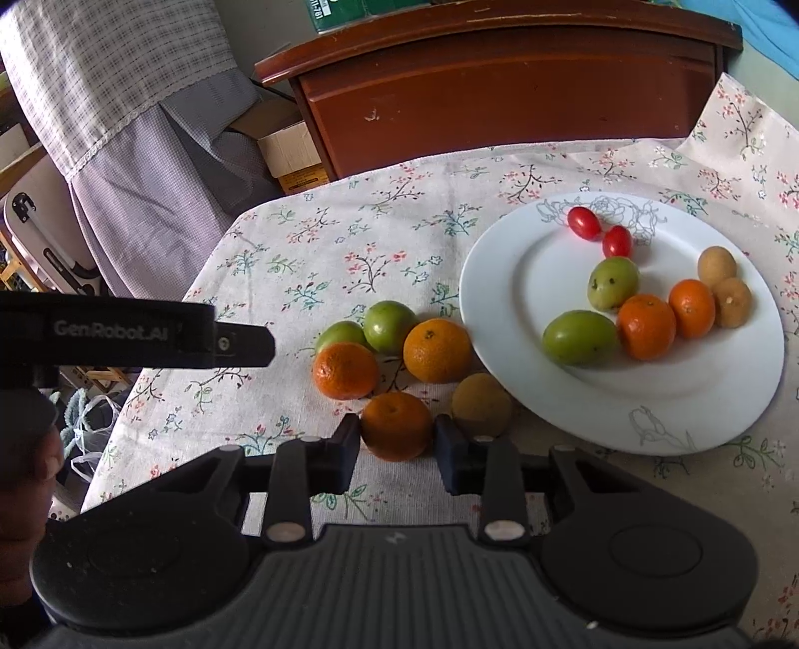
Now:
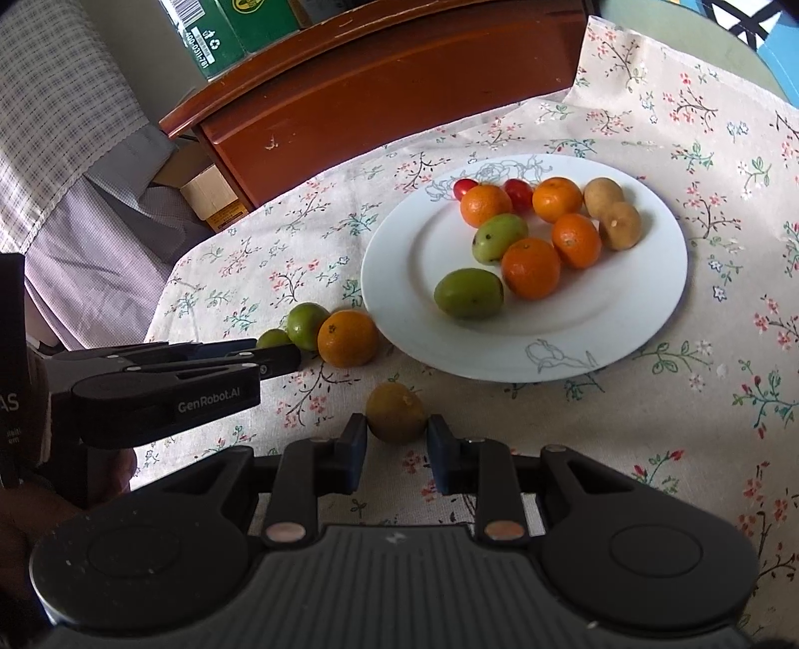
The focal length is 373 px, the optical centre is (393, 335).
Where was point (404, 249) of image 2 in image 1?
[509, 266]
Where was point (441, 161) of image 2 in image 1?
[551, 179]
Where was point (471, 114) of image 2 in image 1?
[584, 137]
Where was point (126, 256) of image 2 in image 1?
[186, 197]
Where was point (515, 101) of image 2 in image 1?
[630, 136]
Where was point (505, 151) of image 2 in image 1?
[619, 187]
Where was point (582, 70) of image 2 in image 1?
[702, 124]
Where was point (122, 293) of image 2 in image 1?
[173, 233]
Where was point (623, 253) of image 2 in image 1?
[728, 332]
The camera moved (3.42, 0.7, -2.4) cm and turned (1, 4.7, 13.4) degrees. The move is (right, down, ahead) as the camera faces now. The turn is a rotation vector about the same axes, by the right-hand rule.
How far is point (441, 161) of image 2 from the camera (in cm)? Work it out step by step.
In image 1: (551, 179)
Lens distortion: too large to triangulate
Depth: about 31.2 cm
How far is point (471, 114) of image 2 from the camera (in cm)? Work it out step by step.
In image 1: (584, 137)
Lens distortion: too large to triangulate
Depth: about 34.1 cm
